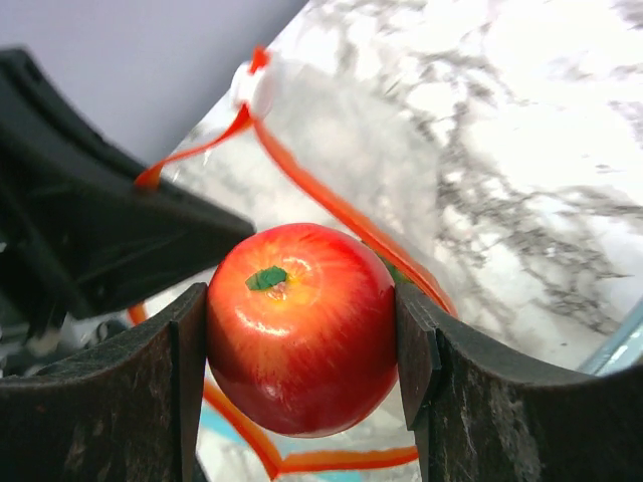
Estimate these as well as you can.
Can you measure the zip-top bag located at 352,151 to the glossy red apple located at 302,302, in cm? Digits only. 35.3
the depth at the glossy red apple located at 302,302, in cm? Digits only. 12.1
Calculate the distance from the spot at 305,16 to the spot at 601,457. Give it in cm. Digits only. 61.0
